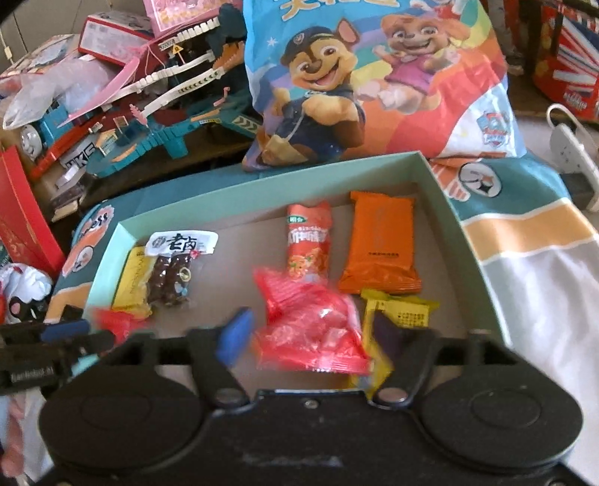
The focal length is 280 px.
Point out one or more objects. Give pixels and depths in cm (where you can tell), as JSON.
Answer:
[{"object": "cartoon dog bag", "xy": [374, 82], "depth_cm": 28.0}, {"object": "green box", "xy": [261, 186], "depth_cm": 29.0}, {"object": "orange packet", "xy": [380, 246], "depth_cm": 24.1}, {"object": "crinkled red bag", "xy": [314, 329]}, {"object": "orange tube", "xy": [308, 239], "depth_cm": 27.5}, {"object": "striped cloth", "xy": [524, 243], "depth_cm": 23.0}]

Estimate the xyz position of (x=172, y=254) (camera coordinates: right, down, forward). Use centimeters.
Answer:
(-15.5, 0.9, 28.6)

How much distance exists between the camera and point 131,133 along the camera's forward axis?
1.591 ft

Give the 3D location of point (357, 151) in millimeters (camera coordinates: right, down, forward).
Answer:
(58, -115, 320)

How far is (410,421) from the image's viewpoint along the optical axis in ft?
0.154

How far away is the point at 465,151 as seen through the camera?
28.7cm

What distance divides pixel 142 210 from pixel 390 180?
0.388 metres

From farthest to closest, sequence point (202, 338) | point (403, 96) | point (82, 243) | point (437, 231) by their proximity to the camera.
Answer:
point (82, 243), point (403, 96), point (437, 231), point (202, 338)

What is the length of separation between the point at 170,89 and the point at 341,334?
589mm

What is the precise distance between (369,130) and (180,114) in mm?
468

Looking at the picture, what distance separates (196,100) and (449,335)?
65.3 centimetres

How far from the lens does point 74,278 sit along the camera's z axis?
36.0 cm

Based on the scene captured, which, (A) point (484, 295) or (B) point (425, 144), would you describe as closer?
(A) point (484, 295)

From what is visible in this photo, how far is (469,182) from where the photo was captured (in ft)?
0.978

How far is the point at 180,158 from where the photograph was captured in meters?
0.468

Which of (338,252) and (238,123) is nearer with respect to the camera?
(338,252)

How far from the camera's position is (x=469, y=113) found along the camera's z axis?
26.2 cm

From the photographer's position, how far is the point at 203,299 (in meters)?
0.276
